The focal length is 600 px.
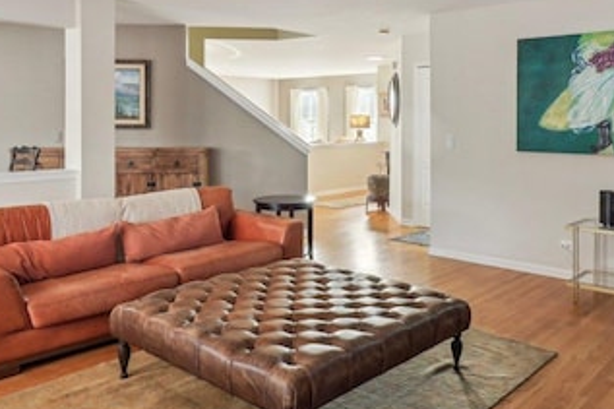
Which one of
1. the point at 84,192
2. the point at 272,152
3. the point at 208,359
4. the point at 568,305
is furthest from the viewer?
the point at 272,152

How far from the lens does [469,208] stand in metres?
5.53

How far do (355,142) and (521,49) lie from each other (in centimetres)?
614

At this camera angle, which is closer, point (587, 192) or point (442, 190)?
point (587, 192)

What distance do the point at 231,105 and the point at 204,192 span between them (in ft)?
8.14

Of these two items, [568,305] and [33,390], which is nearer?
[33,390]

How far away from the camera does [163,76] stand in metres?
6.85

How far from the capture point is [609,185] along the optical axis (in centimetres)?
457

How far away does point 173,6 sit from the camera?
5454 millimetres

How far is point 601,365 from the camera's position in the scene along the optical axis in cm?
325

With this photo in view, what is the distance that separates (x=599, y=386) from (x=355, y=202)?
6824mm

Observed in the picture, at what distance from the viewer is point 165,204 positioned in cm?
438

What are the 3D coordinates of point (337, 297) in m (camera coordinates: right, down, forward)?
(0.16, 0.46, 3.07)

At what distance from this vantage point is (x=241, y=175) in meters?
7.14

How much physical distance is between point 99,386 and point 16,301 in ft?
2.06

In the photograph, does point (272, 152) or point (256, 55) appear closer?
point (272, 152)

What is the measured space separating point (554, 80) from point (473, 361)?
2.63 meters

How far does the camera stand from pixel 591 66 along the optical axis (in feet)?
14.8

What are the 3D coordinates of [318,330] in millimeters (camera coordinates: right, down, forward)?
(58, 533, 2663)

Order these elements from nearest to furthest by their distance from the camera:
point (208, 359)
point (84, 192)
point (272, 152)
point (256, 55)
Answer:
point (208, 359) < point (84, 192) < point (272, 152) < point (256, 55)

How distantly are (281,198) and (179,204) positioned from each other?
4.76 ft

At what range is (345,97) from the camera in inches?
496

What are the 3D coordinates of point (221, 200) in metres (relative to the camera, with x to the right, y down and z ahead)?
(-0.66, -0.05, 4.78)
